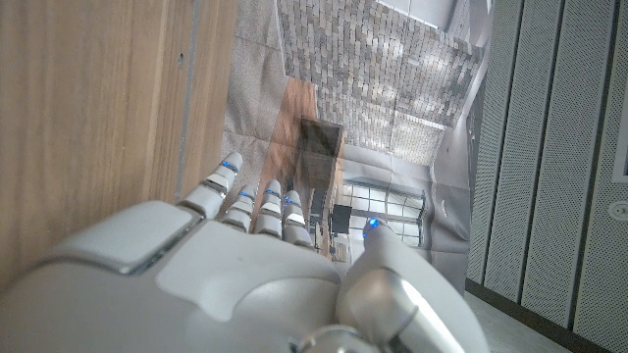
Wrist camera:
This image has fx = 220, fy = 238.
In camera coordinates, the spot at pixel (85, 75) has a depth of 5 inches.
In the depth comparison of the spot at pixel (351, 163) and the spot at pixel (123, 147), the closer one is the spot at pixel (123, 147).
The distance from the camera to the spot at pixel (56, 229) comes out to 4 inches.
